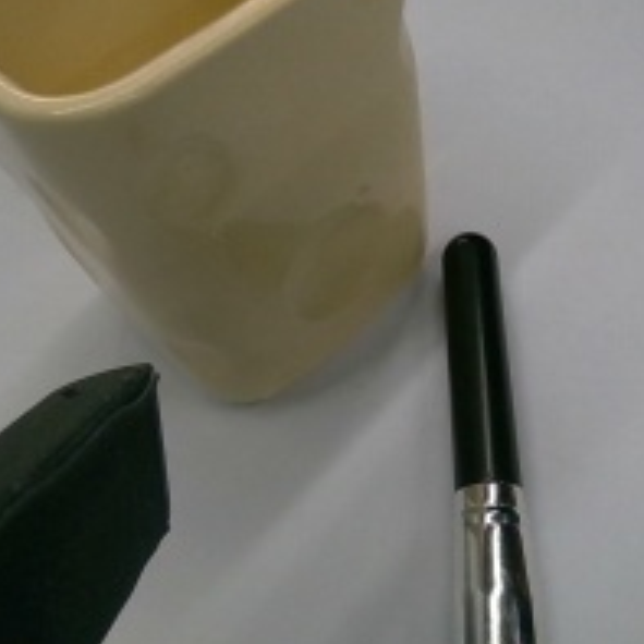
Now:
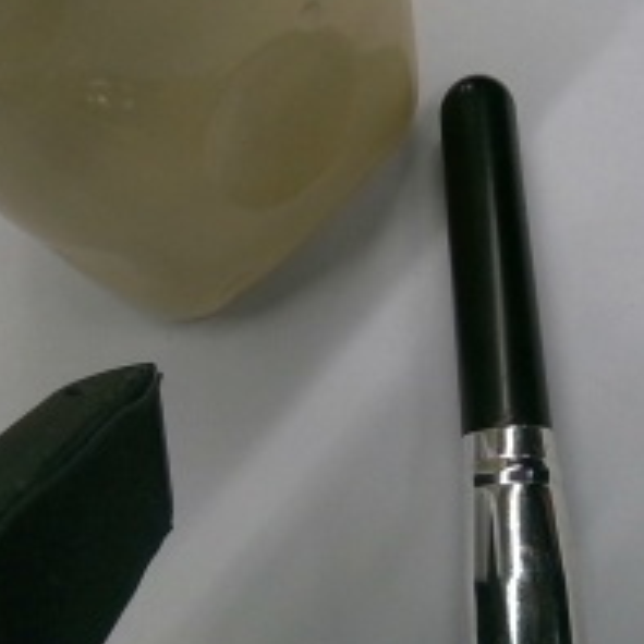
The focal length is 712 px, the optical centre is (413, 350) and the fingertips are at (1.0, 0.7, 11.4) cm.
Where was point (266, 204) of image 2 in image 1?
[315, 317]
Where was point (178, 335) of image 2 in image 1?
[234, 414]
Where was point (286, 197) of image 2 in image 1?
[329, 315]
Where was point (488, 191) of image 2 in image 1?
[477, 314]
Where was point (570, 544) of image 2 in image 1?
[537, 572]
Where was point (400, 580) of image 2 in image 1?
[404, 604]
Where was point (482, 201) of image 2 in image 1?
[472, 321]
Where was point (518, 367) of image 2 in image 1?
[498, 439]
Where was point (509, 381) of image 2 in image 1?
[491, 449]
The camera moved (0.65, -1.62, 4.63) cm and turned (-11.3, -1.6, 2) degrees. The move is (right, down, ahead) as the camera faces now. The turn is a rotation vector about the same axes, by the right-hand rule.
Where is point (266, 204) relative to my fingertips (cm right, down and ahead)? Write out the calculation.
Match in image 1: (315, 317)
Lens distortion: small
Corrected for the turn = (315, 317) rotated by (11.3, 1.6, -2) degrees = (329, 177)
Shift in x = 329 - 266 = 63 px
Pixels from centre = 329 - 413 = -84 px
Depth = (focal length * move right - pixels from centre * move ahead) / shift = (712 * 0.65 - (-84) * 4.63) / 63 = (462.8 - (-388.92)) / 63 = 851.72 / 63 = 13.5 cm
Right of the camera = (x - centre x) * depth / focal length = (266 - 413) * 13.5 / 712 = -2.8 cm
Down from the camera = (y - centre y) * depth / focal length = (204 - 350) * 13.5 / 712 = -2.8 cm
From the fingertips = (right, down, depth) - fingertips = (-2.8, -2.8, 13.5) - (1.0, 0.7, 11.4) = (-3.8, -3.5, 2.1) cm
Between the fingers? no
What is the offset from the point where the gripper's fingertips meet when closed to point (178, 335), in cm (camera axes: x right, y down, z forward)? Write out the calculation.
Match in image 1: (234, 414)
Lens distortion: small
Corrected for the turn = (234, 414) rotated by (11.3, 1.6, -2) degrees = (255, 279)
Shift in x = 255 - 178 = 77 px
Pixels from centre = 255 - 413 = -158 px
Depth = (focal length * move right - pixels from centre * move ahead) / shift = (712 * 0.65 - (-158) * 4.63) / 77 = (462.8 - (-731.54)) / 77 = 1194.34 / 77 = 15.5 cm
Right of the camera = (x - centre x) * depth / focal length = (178 - 413) * 15.5 / 712 = -5.1 cm
Down from the camera = (y - centre y) * depth / focal length = (335 - 350) * 15.5 / 712 = -0.3 cm
From the fingertips = (right, down, depth) - fingertips = (-5.1, -0.3, 15.5) - (1.0, 0.7, 11.4) = (-6.1, -1.0, 4.1) cm
Between the fingers? no
